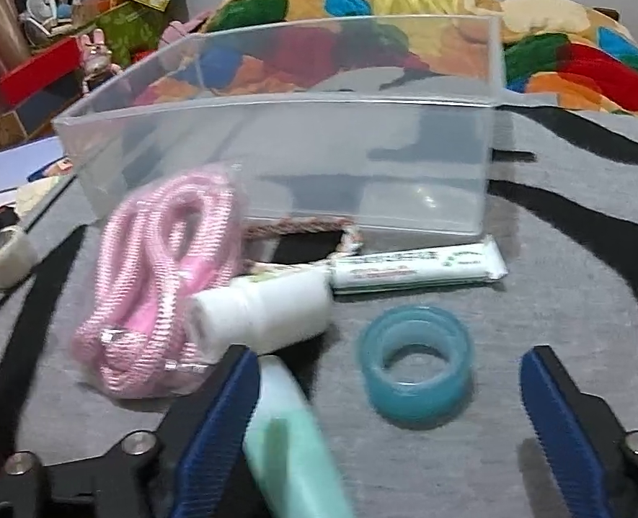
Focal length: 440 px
Input: Locate the grey blanket with one point. It may not be in the frame, in which case answer "missing".
Output: (577, 269)
Input: Compute the depth of the mint green bottle in camera coordinates. Reply in plain English. It may not be in the frame, in which case answer "missing".
Output: I'd say 12.1 centimeters.
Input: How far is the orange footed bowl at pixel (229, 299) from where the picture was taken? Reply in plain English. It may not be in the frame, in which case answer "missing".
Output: missing
Input: How far from the camera would you say the surface at (313, 300) is? Reply in plain English.
Output: The surface at (313, 300) sits about 16.2 centimeters away.
